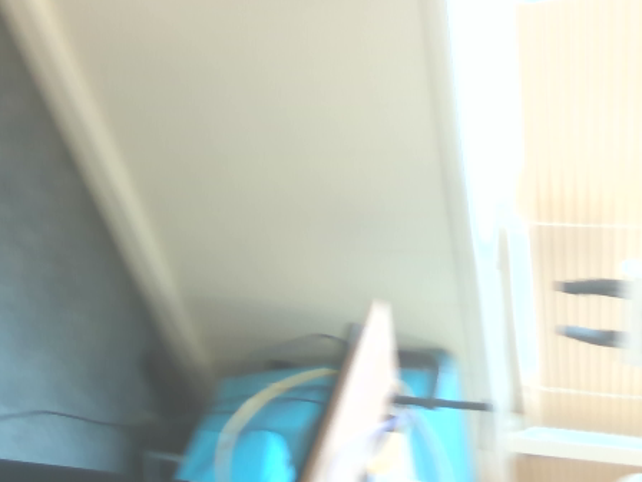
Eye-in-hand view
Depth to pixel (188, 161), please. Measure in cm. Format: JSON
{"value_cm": 242}
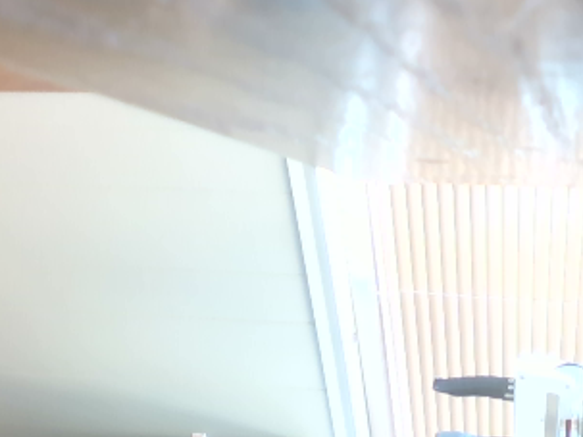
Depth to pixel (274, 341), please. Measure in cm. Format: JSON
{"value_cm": 256}
